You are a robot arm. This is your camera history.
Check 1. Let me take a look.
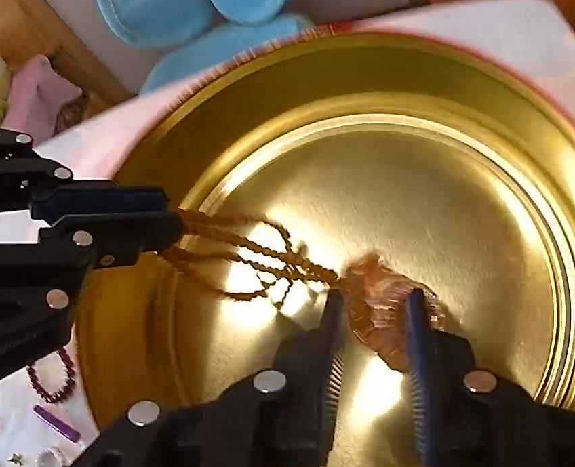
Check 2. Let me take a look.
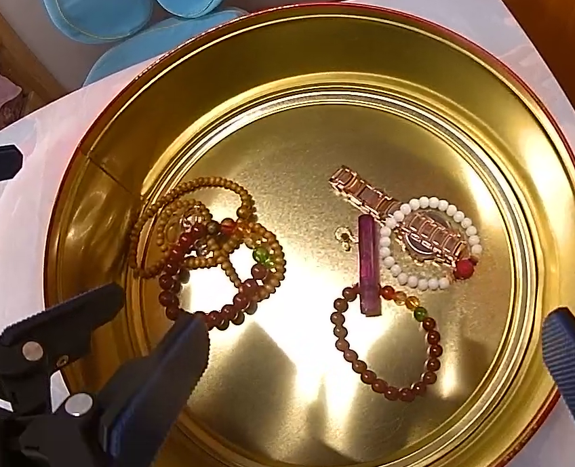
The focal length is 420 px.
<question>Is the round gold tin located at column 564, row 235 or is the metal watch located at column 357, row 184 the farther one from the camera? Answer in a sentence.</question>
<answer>The metal watch lies farther out.</answer>
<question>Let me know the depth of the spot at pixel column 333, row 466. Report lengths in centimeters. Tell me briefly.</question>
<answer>Estimated at 21.2 cm.</answer>
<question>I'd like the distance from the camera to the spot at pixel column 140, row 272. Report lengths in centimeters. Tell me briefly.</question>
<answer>About 26.9 cm.</answer>
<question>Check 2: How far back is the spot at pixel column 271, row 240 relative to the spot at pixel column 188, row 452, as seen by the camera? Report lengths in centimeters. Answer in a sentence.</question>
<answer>The gap is 5.5 cm.</answer>
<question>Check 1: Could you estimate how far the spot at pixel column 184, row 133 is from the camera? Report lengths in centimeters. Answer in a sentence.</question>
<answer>The spot at pixel column 184, row 133 sits about 24.3 cm away.</answer>
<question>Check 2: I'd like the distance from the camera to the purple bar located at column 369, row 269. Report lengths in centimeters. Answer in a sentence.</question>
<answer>The camera is 24.2 cm from the purple bar located at column 369, row 269.</answer>
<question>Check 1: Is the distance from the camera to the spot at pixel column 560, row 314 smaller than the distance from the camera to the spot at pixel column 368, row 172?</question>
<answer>Yes.</answer>
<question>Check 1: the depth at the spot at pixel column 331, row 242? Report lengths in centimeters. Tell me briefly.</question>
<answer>Maybe 24.9 cm.</answer>
